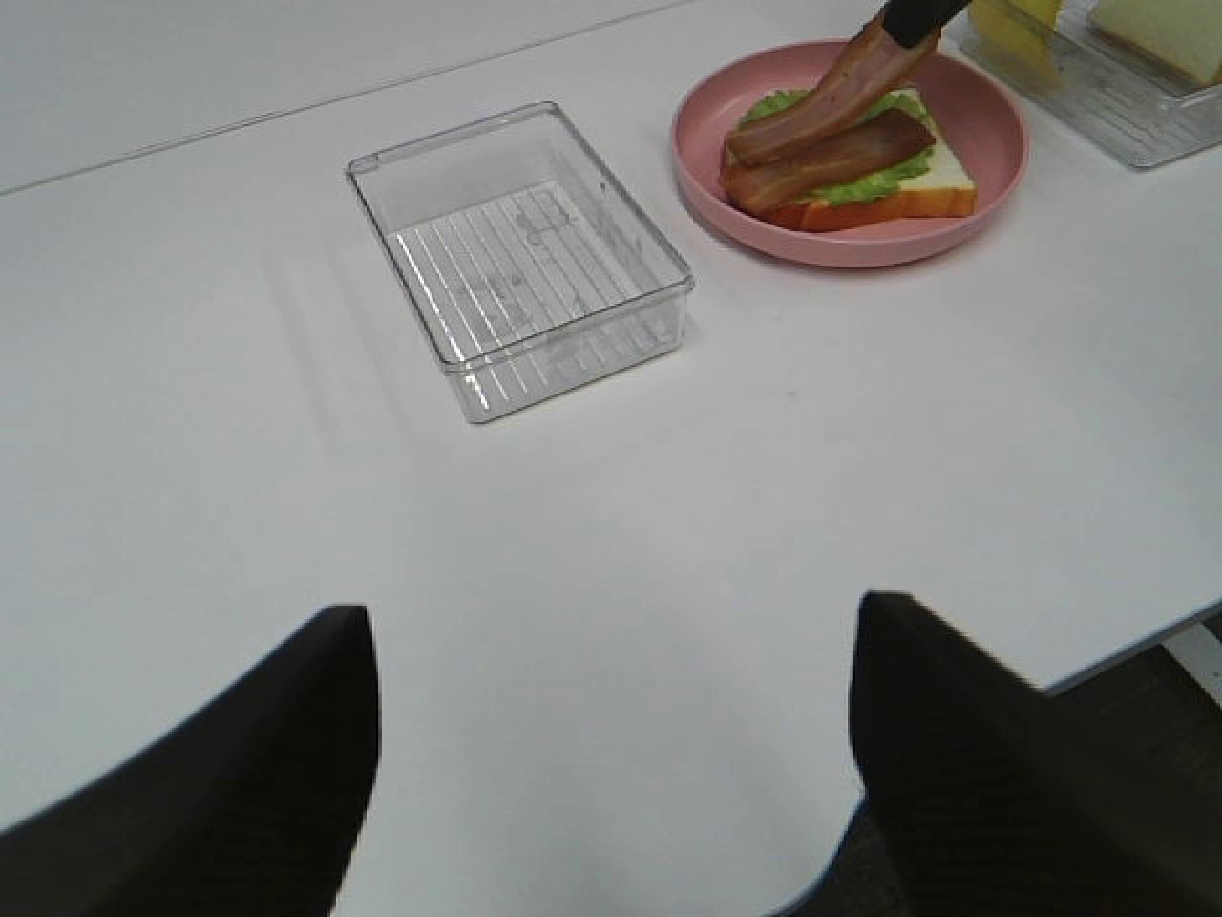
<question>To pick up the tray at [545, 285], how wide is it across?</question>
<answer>13.7 cm</answer>
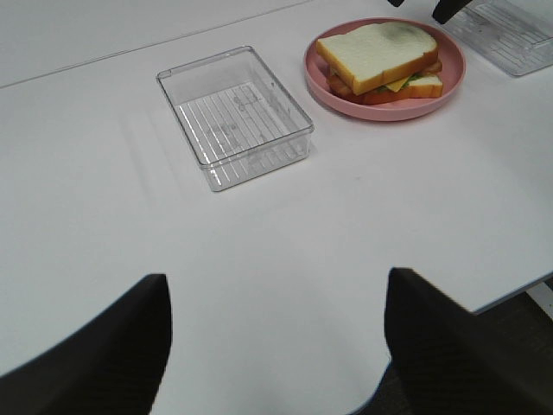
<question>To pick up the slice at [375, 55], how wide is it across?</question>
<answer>13.3 cm</answer>
